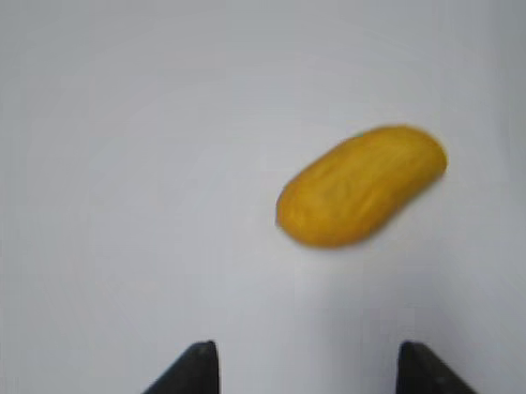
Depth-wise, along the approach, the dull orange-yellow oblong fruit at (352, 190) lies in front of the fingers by 21.2 centimeters.
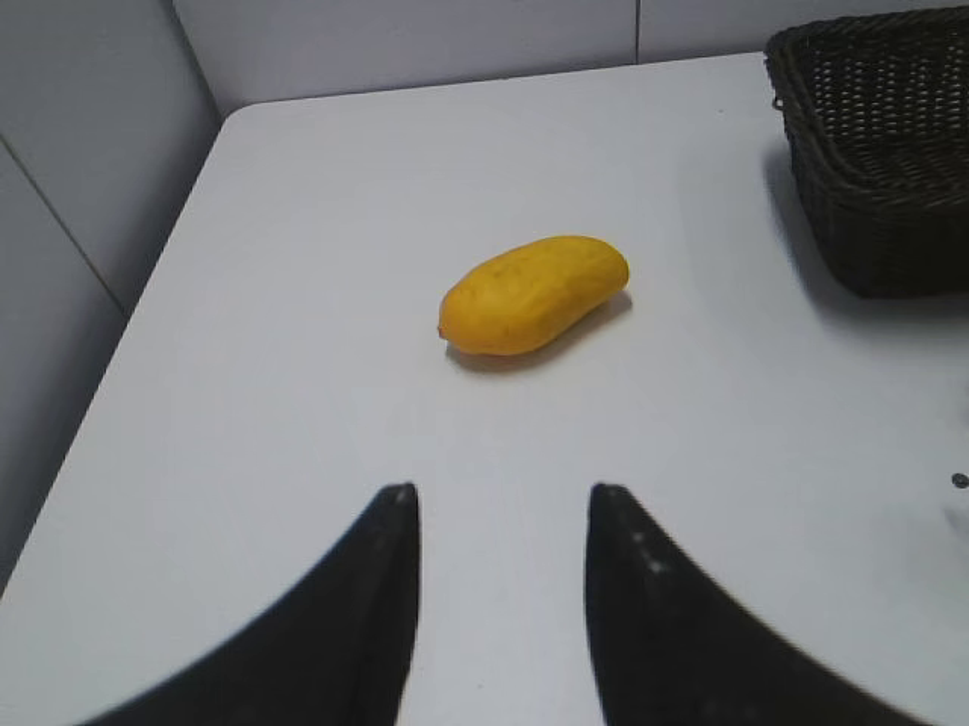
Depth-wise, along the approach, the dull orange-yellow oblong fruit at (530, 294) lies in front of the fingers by 33.1 centimeters.
